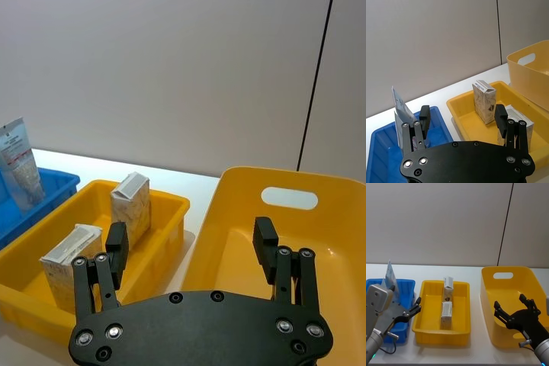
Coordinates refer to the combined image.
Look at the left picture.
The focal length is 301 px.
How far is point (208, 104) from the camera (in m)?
0.59
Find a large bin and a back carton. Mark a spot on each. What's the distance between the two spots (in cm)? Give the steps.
Large bin: pixel (331, 245), depth: about 45.4 cm
Back carton: pixel (129, 204), depth: about 40.5 cm
Offset across the image: about 30.5 cm
Depth offset = 45.4 - 40.5 = 4.9 cm
Straight-line distance = sqrt(offset across the image^2 + depth offset^2) = sqrt(30.5^2 + 4.9^2) = 30.9 cm
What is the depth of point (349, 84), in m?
0.49
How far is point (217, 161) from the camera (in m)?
0.65
